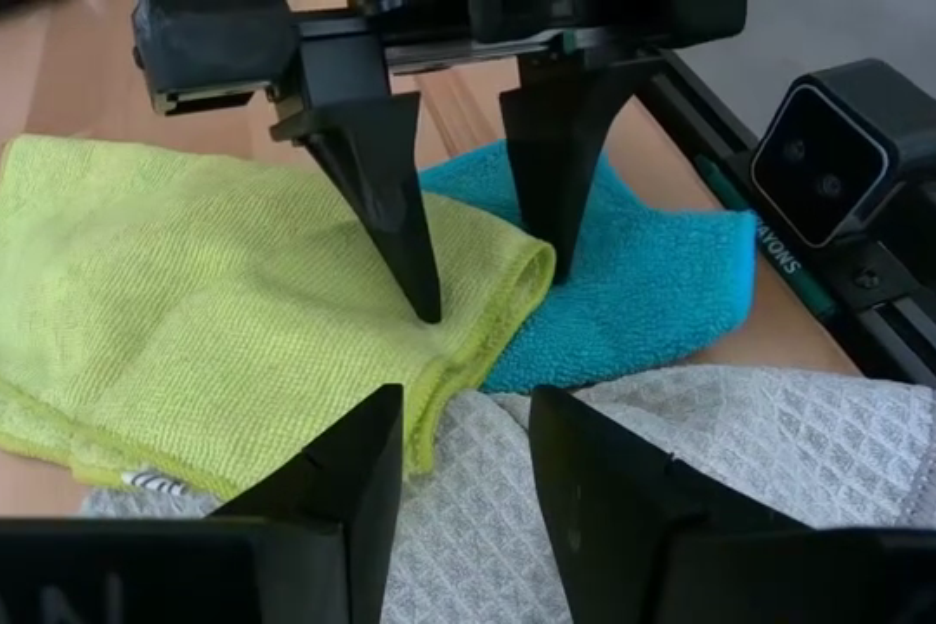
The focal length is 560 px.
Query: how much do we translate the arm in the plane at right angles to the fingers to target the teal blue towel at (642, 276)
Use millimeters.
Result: 66mm to the right / 3mm up.
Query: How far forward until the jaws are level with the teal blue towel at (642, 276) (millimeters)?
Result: 88mm.
